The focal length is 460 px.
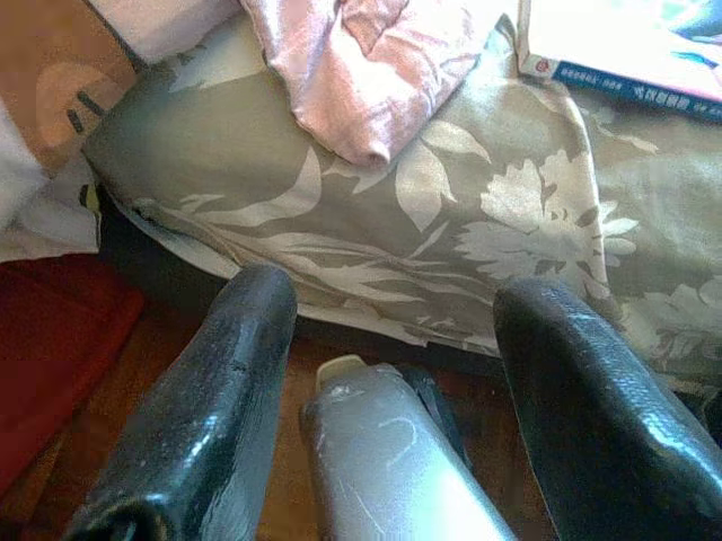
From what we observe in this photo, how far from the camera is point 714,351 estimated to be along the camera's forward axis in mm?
327

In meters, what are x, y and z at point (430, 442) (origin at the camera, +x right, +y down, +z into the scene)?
(0.028, 0.073, 0.191)

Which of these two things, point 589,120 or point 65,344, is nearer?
point 589,120

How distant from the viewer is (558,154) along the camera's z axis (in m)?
0.249

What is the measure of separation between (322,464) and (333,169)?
0.148 meters

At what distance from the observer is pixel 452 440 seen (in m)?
0.229

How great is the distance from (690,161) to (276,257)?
261 mm

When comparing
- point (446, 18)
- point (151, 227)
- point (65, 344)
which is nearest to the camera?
point (446, 18)

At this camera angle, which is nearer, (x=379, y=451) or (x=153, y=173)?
(x=379, y=451)

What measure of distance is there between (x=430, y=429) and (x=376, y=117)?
0.148m

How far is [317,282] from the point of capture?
353 mm

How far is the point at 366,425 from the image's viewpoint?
0.212 metres

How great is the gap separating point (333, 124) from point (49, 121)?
12.9 cm

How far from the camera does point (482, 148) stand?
24.8 cm

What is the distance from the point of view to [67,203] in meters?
0.283

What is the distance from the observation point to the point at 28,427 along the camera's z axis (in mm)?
492

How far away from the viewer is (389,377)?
26.1 cm

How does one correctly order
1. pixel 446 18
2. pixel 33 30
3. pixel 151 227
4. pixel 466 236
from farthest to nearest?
pixel 151 227, pixel 466 236, pixel 446 18, pixel 33 30

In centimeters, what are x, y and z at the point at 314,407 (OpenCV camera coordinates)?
(-2.7, 7.6, 24.9)

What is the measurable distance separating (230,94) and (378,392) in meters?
0.176

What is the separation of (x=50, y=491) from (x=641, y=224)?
2.120 feet

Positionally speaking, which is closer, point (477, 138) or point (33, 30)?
point (33, 30)

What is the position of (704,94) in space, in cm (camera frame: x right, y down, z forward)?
(18.2, -9.3, 24.1)
